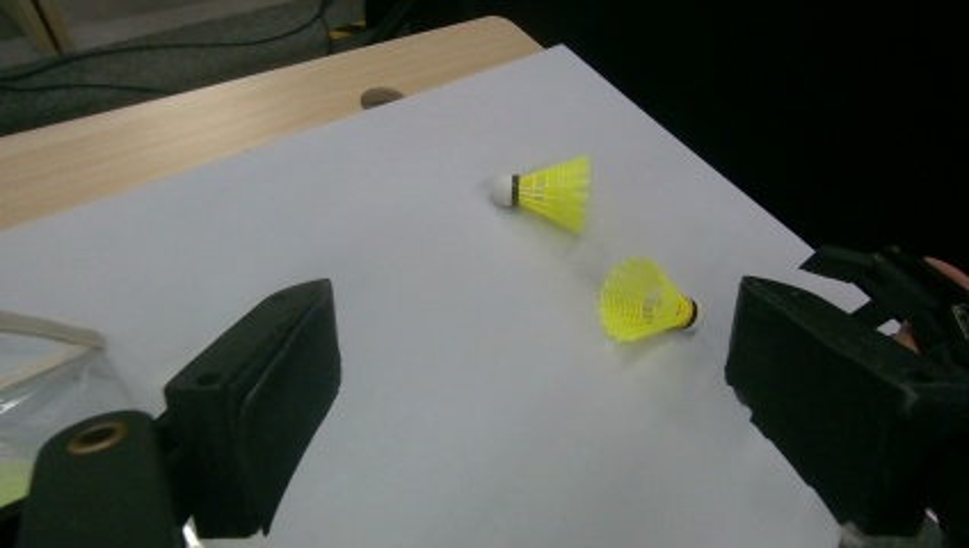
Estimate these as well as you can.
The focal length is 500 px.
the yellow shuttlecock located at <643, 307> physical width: 2.3 inches.
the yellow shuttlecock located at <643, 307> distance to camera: 15.5 inches.
